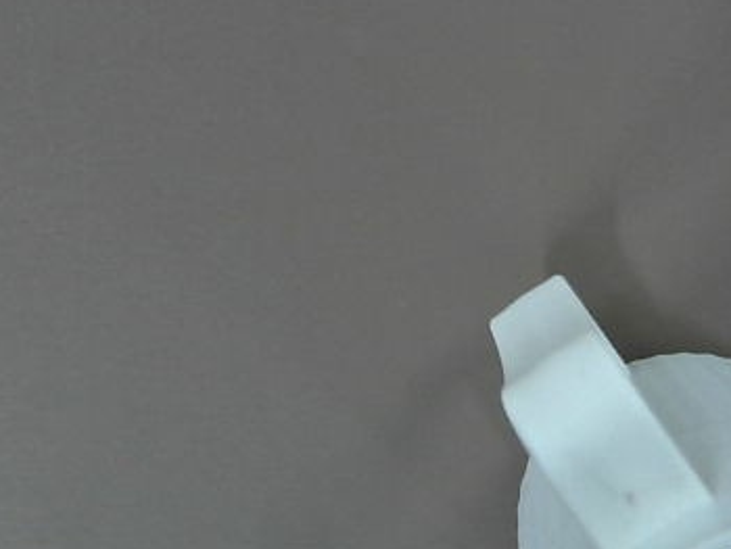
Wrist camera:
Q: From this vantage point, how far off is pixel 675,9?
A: 0.205 metres
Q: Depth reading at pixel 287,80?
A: 0.214 metres
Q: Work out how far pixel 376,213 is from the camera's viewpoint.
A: 0.218 metres
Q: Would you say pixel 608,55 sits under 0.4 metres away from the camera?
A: yes
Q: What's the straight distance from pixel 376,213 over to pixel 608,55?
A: 0.063 metres
